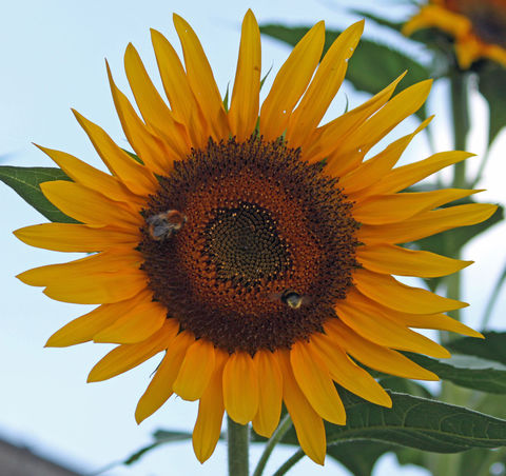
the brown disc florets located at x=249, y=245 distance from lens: 485 mm.
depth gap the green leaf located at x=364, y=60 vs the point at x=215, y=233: 194 mm.
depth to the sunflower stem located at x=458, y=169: 707 mm.
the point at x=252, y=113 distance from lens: 477 mm.
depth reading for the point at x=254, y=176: 487 mm.
